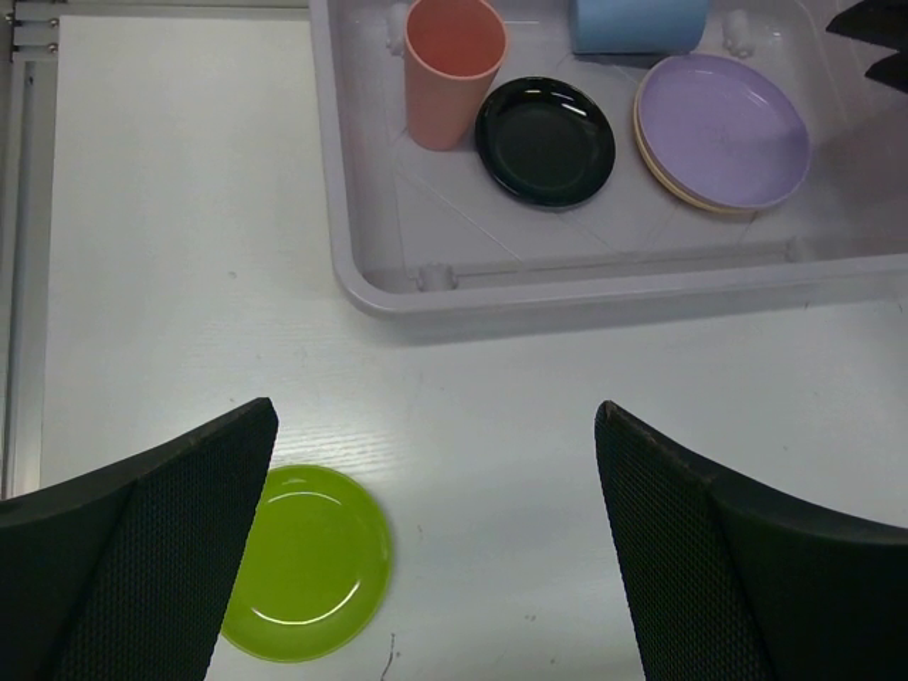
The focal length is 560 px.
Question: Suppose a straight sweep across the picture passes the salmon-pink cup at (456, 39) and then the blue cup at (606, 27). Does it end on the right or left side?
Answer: right

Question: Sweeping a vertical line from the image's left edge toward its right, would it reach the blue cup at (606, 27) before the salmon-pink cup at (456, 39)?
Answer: no

